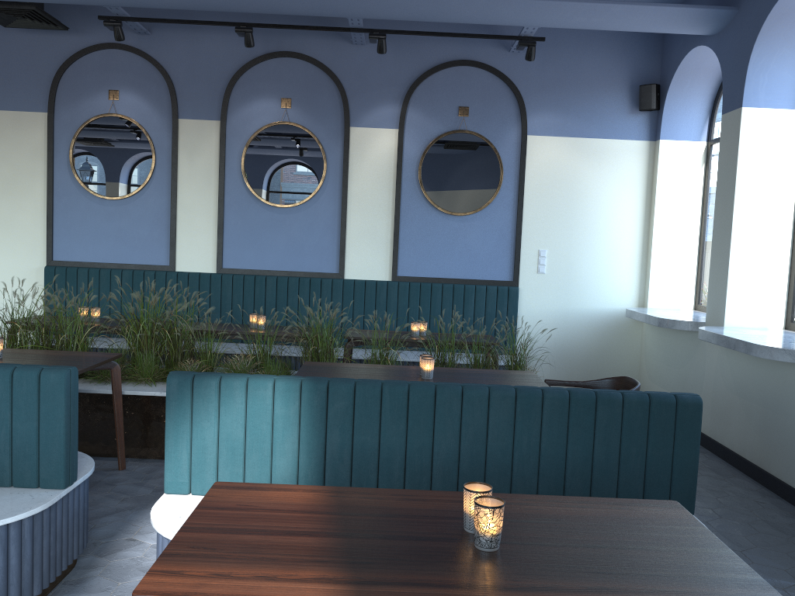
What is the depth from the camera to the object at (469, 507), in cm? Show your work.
Opposite edges: (473, 481), (473, 533)
Physical size parallel to the image plane ~ 14.1 cm
Apparent size = 533 - 481 = 52 px
Focal length ~ 690 px
Depth = focal length * physical size / apparent size = 690 * 14.1 / 52 = 187.1 cm
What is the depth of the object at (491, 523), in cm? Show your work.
Opposite edges: (489, 496), (485, 551)
Physical size parallel to the image plane ~ 14.1 cm
Apparent size = sqrt((489 - 485)**2 + (551 - 496)**2) = 55 px
Depth = focal length * physical size / apparent size = 690 * 14.1 / 55 = 176.9 cm
